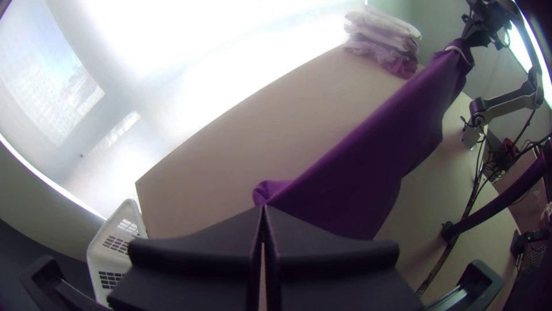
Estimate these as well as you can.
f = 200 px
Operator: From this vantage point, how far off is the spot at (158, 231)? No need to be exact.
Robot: Approximately 19 inches
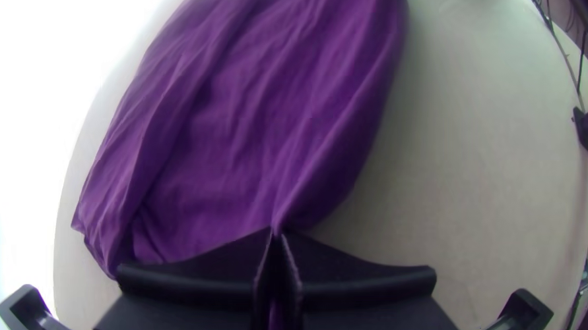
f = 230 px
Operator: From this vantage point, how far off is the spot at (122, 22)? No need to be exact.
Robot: Approximately 15 inches
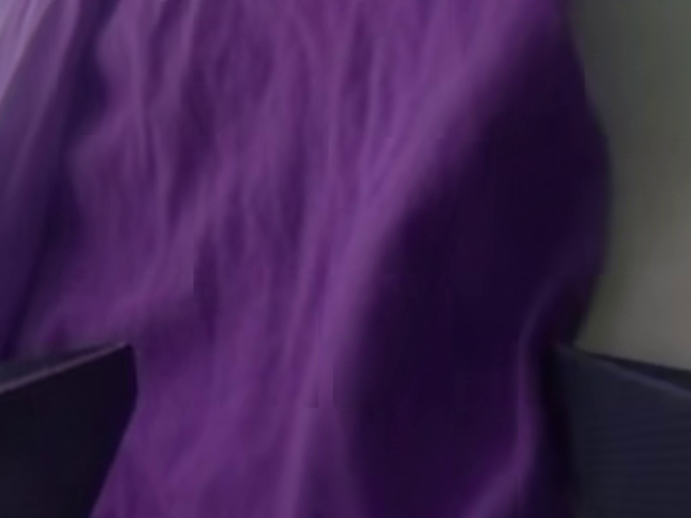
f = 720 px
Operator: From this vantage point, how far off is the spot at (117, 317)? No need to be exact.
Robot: Approximately 8 inches
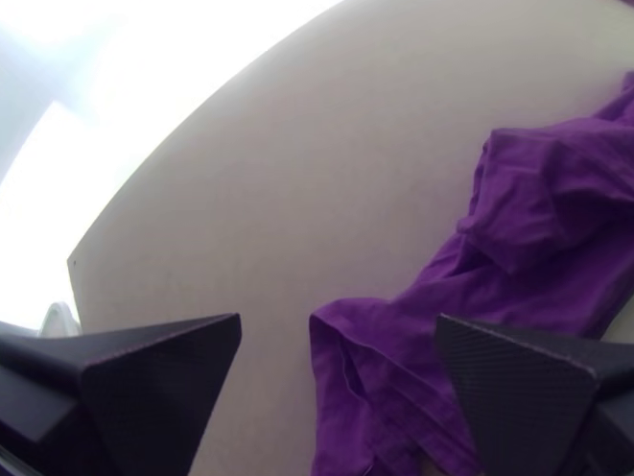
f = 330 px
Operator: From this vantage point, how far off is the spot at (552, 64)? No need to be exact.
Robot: Approximately 11 inches
